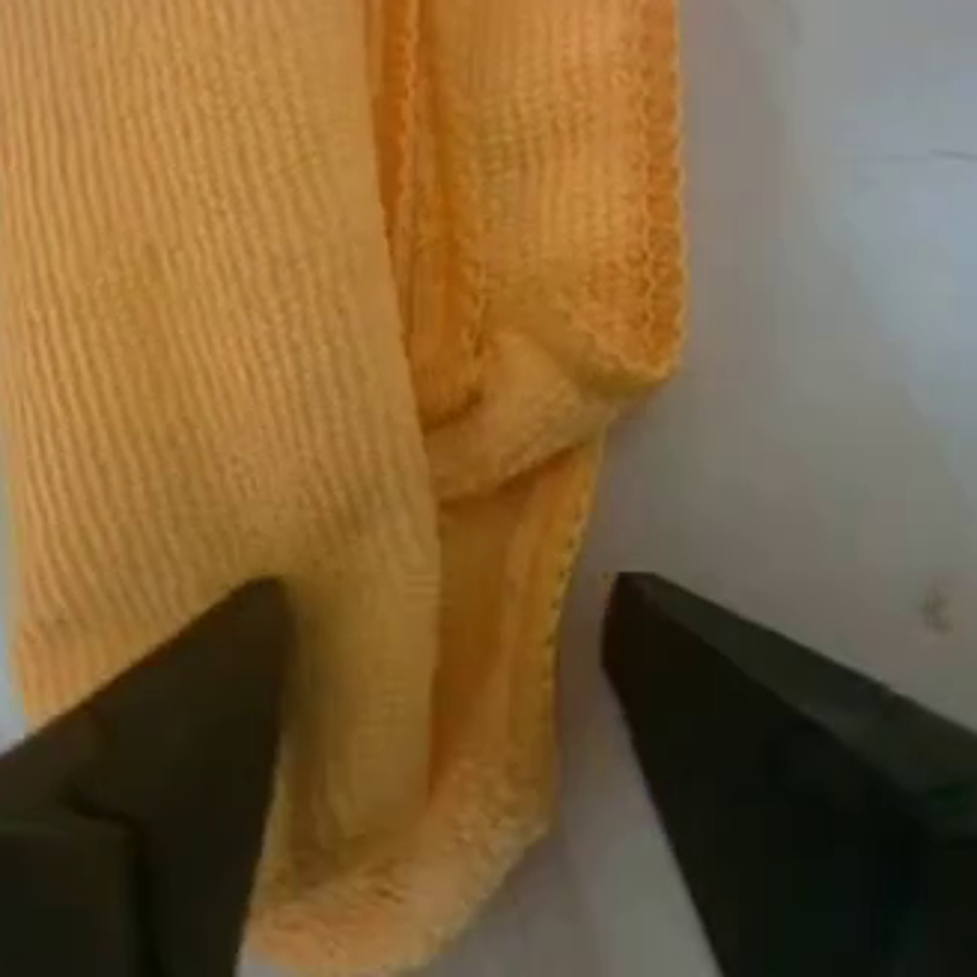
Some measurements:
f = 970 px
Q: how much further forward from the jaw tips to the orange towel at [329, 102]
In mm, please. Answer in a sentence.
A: The approach-axis offset between the TCP and the orange towel at [329, 102] is 12 mm.
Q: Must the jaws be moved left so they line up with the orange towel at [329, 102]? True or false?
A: true
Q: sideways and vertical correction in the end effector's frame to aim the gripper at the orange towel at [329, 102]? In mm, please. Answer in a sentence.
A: In gripper coordinates, pointing the fingers straight at the orange towel at [329, 102] calls for a shift of 14 mm left and 54 mm up.
